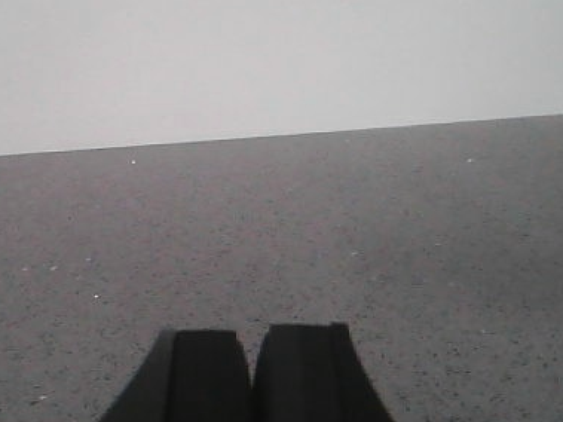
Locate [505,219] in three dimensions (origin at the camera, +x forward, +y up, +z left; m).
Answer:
(0.494, -0.005, -0.148)

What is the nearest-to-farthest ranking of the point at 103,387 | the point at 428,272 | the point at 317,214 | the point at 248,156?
the point at 103,387 < the point at 428,272 < the point at 317,214 < the point at 248,156

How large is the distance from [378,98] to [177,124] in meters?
0.195

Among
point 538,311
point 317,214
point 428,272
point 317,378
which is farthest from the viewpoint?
point 317,214

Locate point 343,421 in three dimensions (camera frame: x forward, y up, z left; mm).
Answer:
(90, -26, -8)

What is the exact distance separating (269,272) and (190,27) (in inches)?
12.71

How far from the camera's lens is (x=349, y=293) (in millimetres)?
403

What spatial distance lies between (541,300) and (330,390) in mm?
321

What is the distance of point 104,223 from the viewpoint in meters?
0.513

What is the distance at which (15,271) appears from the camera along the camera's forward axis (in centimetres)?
44.5

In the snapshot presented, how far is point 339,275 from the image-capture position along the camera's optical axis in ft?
1.389

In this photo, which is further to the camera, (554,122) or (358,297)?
(554,122)

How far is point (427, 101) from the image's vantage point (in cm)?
71.3

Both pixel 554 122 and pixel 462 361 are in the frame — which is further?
pixel 554 122

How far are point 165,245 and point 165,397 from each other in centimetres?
38.3

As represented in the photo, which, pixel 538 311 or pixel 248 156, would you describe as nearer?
pixel 538 311

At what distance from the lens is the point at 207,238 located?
479 mm

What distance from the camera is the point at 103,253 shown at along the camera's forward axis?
18.33 inches

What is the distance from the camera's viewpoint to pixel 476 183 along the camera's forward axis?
0.559 meters

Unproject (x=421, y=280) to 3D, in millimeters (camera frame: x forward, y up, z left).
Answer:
(416, -39, -78)

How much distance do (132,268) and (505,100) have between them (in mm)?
437

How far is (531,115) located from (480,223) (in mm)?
282

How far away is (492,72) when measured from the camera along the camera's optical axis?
0.708 meters
